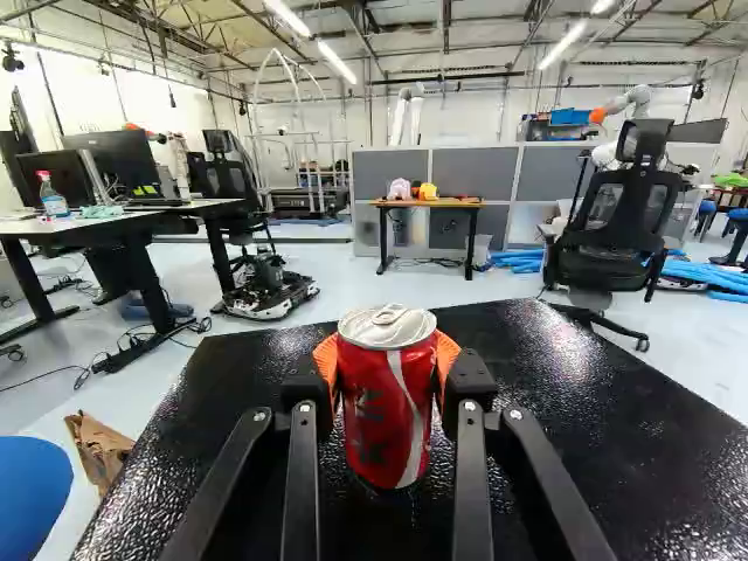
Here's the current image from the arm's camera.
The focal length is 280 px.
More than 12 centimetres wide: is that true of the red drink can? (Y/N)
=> N
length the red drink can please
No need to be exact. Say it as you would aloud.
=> eleven centimetres
